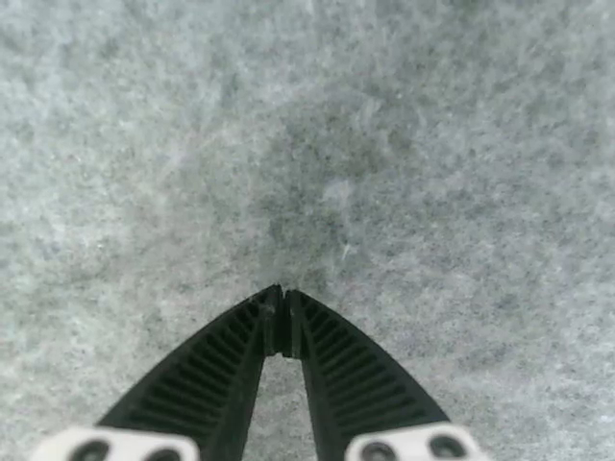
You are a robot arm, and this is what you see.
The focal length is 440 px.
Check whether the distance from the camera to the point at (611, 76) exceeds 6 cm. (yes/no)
Yes.

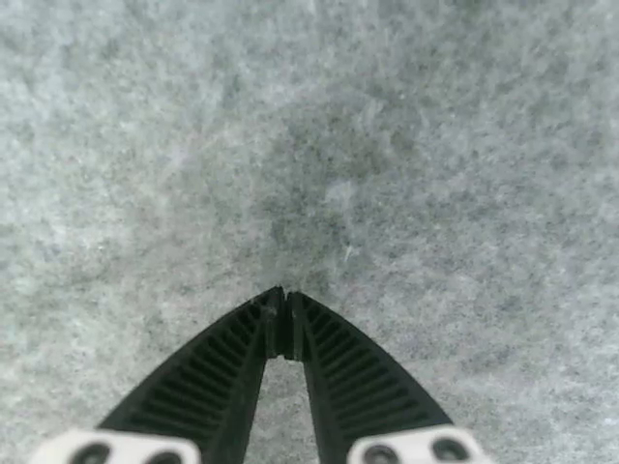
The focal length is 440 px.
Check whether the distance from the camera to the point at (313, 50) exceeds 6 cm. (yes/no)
Yes.

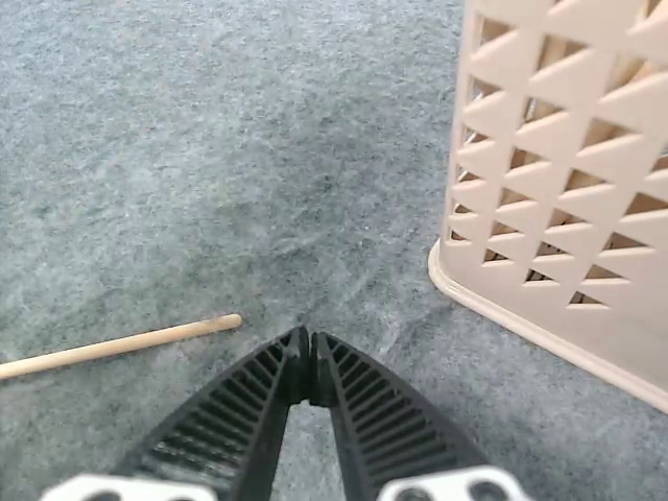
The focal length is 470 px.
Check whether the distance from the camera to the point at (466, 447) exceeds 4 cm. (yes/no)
Yes.

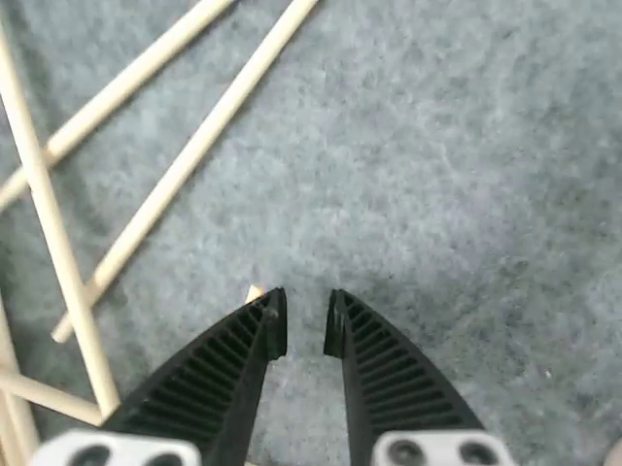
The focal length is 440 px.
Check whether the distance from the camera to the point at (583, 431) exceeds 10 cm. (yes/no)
Yes.

